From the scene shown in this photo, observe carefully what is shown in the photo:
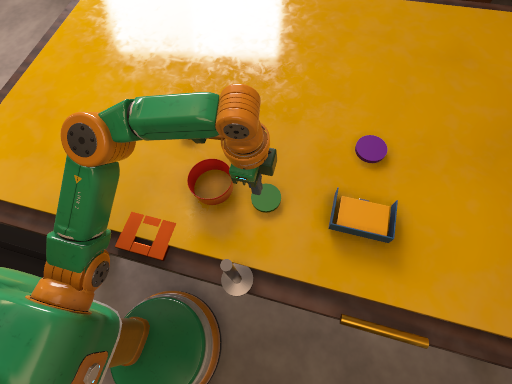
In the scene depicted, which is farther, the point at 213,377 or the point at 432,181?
the point at 213,377

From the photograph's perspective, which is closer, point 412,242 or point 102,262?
point 102,262

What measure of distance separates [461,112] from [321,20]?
0.497 meters

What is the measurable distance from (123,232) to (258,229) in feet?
1.020

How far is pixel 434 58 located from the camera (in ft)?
2.781

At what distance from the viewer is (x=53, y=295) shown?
1.403ft

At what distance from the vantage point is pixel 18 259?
1.441 meters

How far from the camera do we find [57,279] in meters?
0.448

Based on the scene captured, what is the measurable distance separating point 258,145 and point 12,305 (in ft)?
1.312

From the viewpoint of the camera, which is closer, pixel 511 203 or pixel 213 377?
pixel 511 203

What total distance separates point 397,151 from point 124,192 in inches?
26.59

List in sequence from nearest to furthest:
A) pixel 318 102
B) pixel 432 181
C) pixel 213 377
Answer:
1. pixel 432 181
2. pixel 318 102
3. pixel 213 377

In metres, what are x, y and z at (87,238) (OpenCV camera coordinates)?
(-0.248, 0.068, 0.439)

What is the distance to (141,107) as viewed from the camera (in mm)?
373

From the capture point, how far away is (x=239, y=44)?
917 mm

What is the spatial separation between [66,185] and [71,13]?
3.086 feet

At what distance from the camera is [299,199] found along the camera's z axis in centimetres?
69.4

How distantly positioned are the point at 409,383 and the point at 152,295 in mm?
1081

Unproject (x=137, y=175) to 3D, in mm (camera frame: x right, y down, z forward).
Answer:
(-296, -41, 746)

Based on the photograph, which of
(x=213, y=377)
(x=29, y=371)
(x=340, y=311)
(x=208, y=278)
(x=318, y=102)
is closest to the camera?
(x=29, y=371)

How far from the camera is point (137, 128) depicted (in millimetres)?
374

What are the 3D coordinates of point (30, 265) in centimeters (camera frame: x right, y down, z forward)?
(-107.8, 35.1, 142.6)

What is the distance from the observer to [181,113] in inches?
14.01
